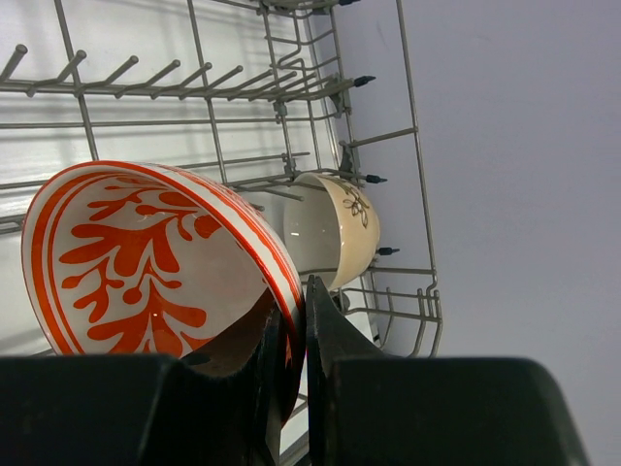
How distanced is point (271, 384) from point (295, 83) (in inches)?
15.56

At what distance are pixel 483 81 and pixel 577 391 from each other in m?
0.372

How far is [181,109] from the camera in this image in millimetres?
360

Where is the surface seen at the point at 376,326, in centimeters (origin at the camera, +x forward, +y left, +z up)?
(57.8, -9.7, -13.7)

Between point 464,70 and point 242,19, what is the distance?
257 mm

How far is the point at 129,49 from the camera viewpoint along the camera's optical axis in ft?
1.067

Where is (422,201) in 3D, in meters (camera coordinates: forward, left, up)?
(0.520, -0.149, 0.047)

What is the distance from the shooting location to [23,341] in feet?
0.887

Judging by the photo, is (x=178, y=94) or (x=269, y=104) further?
(x=269, y=104)

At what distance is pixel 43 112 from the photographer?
0.934 ft

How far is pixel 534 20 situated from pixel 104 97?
16.38 inches

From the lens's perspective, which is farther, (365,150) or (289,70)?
(365,150)

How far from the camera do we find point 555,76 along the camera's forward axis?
383 mm

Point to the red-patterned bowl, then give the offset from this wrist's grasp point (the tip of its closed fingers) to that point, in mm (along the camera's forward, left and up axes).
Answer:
[146, 257], offset (22, 69, 9)

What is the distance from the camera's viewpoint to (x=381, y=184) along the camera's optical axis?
55.6 cm

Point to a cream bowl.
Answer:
[340, 229]

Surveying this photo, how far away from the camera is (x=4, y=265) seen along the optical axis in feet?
0.874

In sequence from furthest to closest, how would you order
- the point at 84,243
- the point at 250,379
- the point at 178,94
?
the point at 178,94 > the point at 84,243 > the point at 250,379

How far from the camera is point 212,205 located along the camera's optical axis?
11.2 cm
